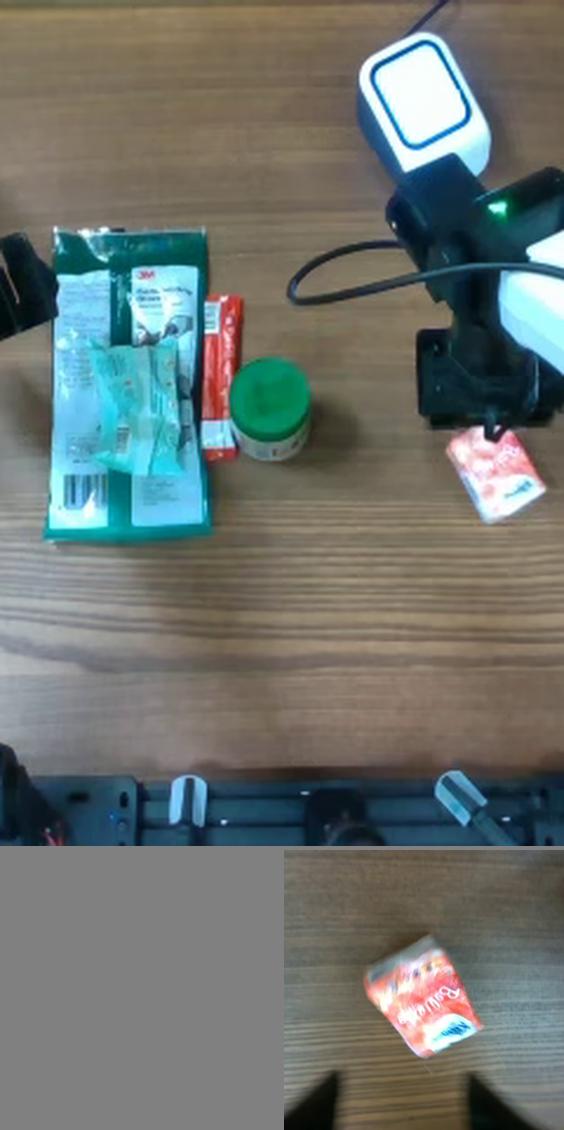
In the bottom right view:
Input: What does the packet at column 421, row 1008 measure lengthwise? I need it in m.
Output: 0.07 metres
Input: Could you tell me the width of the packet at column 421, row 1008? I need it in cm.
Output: 5 centimetres
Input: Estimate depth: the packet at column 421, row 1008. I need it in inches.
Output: 6 inches
